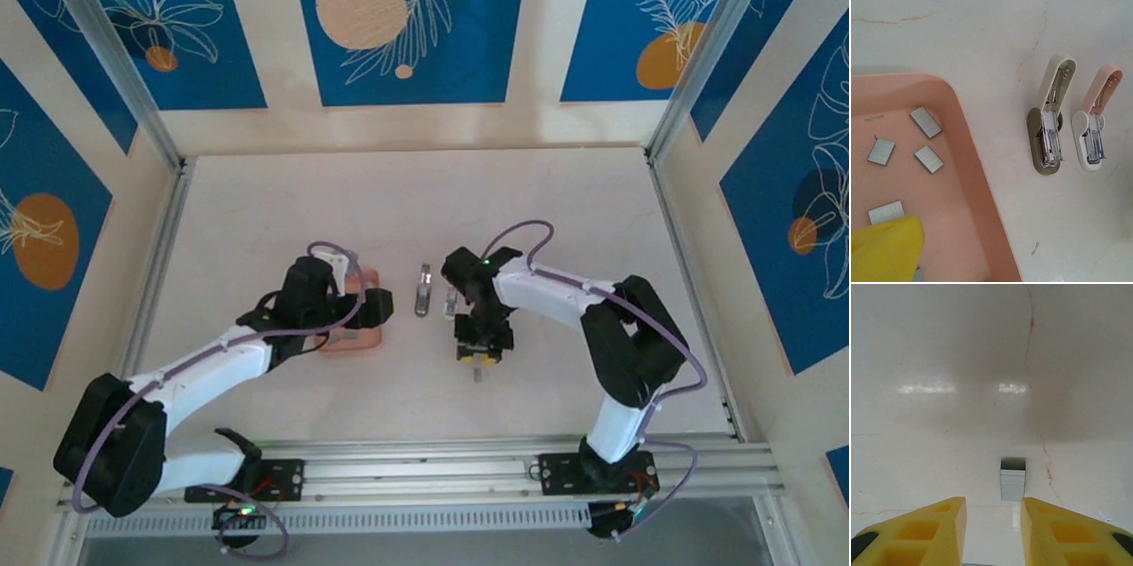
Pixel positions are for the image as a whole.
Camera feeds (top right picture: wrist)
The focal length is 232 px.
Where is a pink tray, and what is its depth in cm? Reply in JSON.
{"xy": [970, 176], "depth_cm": 17.4}
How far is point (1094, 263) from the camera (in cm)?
22.8
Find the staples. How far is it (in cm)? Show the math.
Position in the image: (928, 159)
Endpoints: (920, 149), (937, 169)
Size in the image = √((937 - 920)² + (169 - 149)²) = 26 px
Physical size ≈ 2.0 cm
Depth = focal length × physical size / size in the image = 232 × 2.0 / 26 = 17.8 cm
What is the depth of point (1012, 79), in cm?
24.8
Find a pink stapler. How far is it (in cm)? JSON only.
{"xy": [1094, 126], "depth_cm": 25.5}
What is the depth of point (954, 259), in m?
0.172
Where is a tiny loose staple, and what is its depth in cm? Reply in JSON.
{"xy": [1035, 249], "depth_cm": 20.4}
